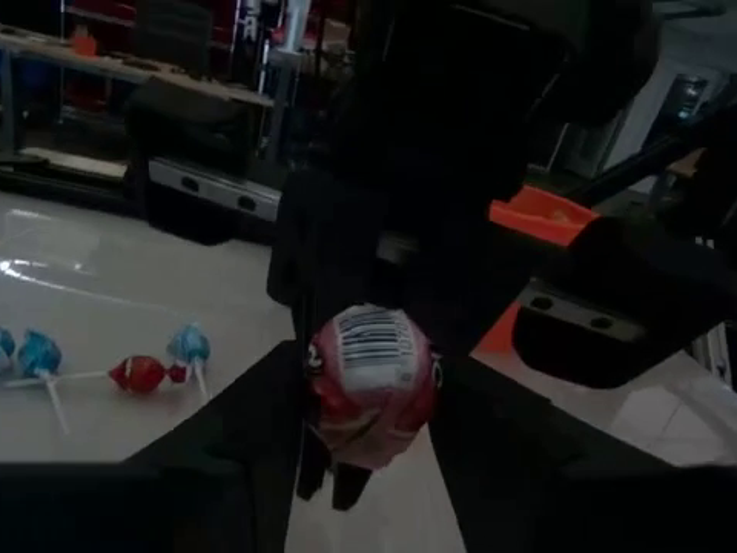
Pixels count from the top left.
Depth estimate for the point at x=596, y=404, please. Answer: 38.7 centimeters
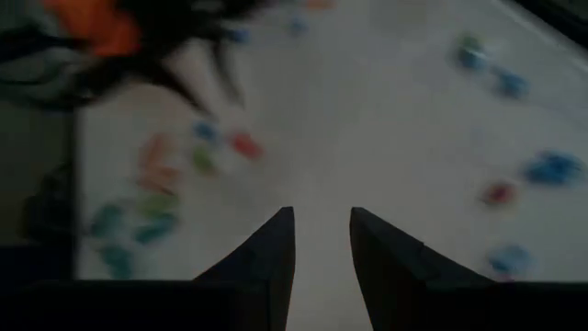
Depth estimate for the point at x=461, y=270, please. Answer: 6.2 centimeters
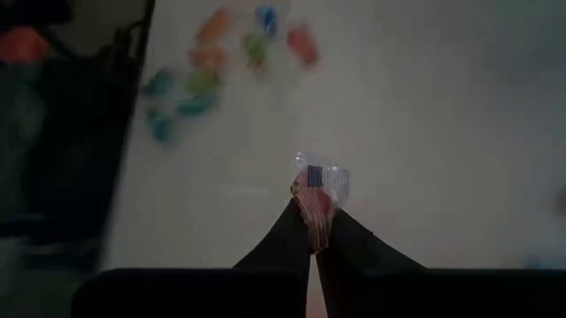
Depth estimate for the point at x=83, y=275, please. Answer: 33.0 centimeters
